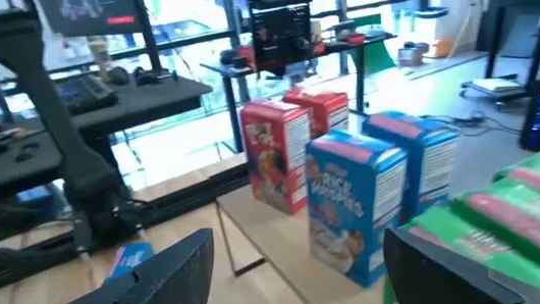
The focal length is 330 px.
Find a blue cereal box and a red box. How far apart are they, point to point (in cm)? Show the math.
Blue cereal box: pixel (357, 164), depth ≈ 24.4 cm
Red box: pixel (275, 120), depth ≈ 34.9 cm
Difference in the image plane ≈ 7.9 cm
Depth difference = 34.9 − 24.4 = 10.5 cm
Total distance = √(difference in the image plane² + depth difference²) = √(7.9² + 10.5²) = 13.1 cm
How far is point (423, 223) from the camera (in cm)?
16.9
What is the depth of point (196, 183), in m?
0.780
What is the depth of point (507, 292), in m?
0.063
